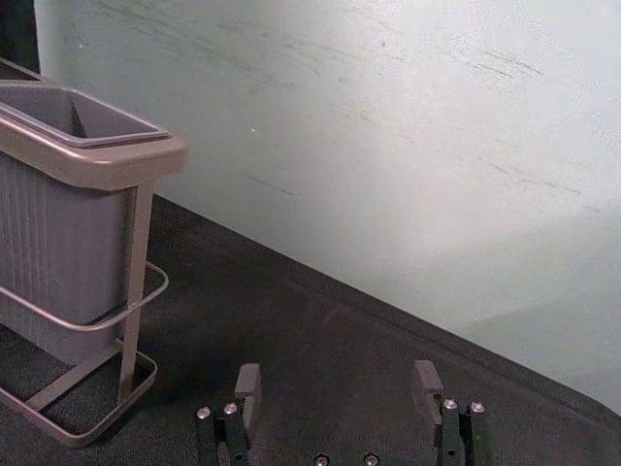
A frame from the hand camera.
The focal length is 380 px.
Find the distance between pixel (513, 201) and the camera. [cm] Reply in plain English.
=> Estimated at 61.4 cm.
Find the distance between pixel (381, 370) and the camera. [cm] Reply in plain English.
=> Estimated at 32.6 cm.
Find the distance between pixel (334, 217) and the camera. [cm] Reply in plain English.
=> Estimated at 72.7 cm.
Find the distance between pixel (290, 268) and the camera. [cm] Reply in plain English.
=> Estimated at 41.8 cm.
Find the distance between pixel (72, 282) and the camera. [cm] Reply in plain English.
=> Estimated at 16.5 cm.
